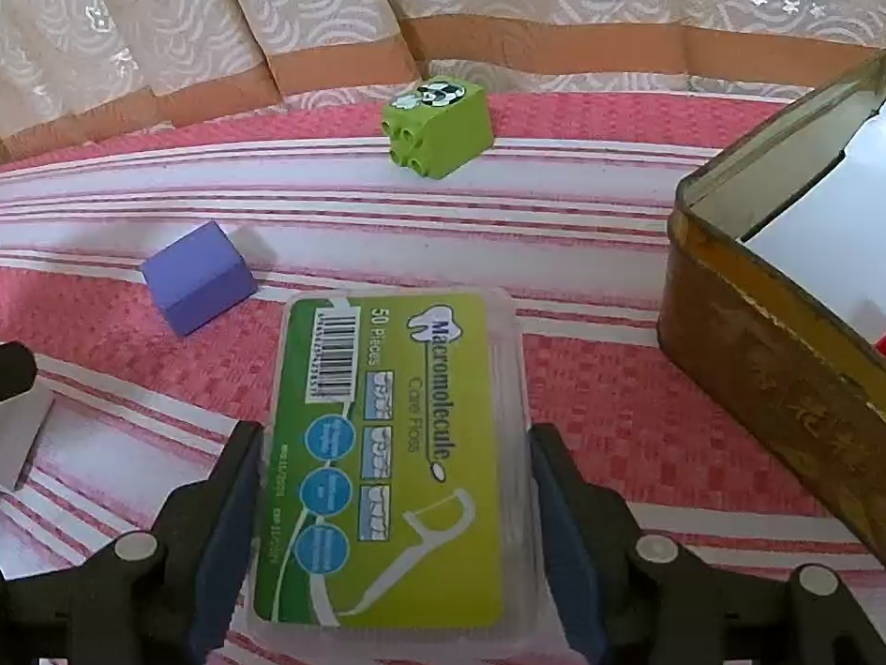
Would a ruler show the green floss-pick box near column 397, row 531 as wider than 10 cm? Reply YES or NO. NO
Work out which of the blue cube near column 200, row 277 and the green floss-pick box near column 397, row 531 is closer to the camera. the green floss-pick box
